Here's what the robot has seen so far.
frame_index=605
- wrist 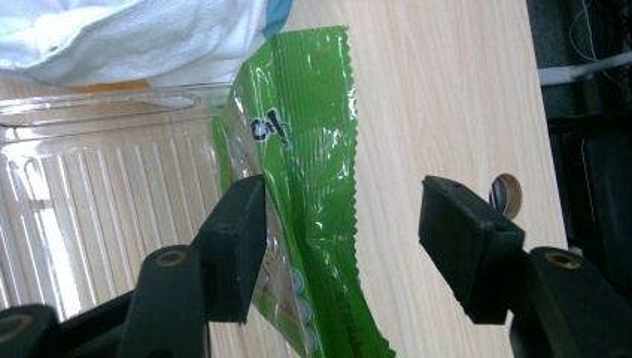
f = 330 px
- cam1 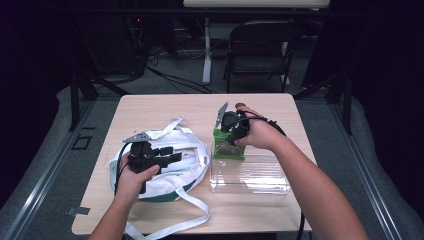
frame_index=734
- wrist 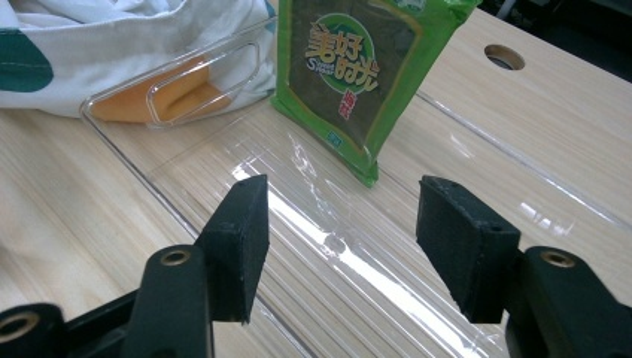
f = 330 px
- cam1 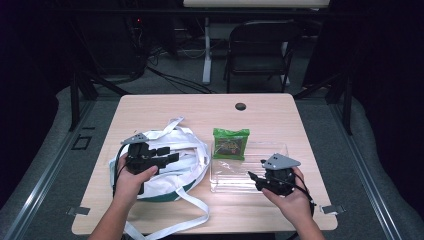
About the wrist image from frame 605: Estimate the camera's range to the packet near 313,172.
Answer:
79 mm
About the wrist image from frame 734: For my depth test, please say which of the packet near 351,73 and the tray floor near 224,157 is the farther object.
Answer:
the tray floor
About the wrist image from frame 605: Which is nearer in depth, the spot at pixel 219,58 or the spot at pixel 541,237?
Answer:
the spot at pixel 219,58
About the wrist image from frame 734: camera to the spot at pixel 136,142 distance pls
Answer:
245 mm
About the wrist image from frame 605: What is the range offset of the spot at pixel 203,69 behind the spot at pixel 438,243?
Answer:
67 mm
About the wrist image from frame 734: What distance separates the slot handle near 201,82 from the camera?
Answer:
234 mm
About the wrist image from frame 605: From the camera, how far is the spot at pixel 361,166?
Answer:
266 mm
